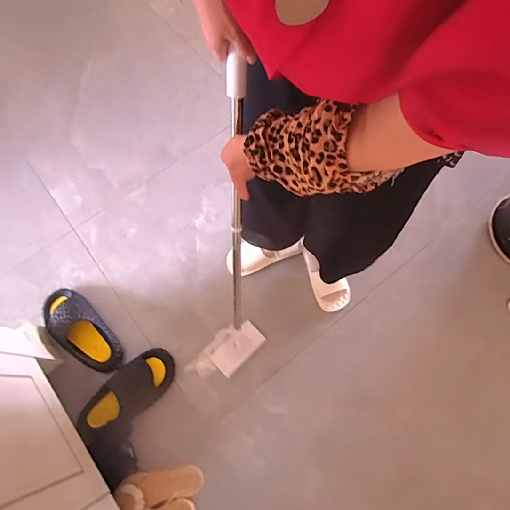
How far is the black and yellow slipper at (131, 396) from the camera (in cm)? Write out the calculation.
Opposite edges: (80, 432), (173, 358)
Physical size across the view ≈ 33.5 cm
Apparent size = √((173 - 80)² + (432 - 358)²) = 119 px
Focal length ≈ 360 px
Depth = focal length · physical size / apparent size = 360 · 33.5 / 119 = 101.3 cm
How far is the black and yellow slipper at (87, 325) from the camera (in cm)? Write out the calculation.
Opposite edges: (50, 295), (112, 371)
Physical size across the view ≈ 29.8 cm
Apparent size = √((112 - 50)² + (371 - 295)²) = 98 px
Depth = focal length · physical size / apparent size = 360 · 29.8 / 98 = 109.5 cm
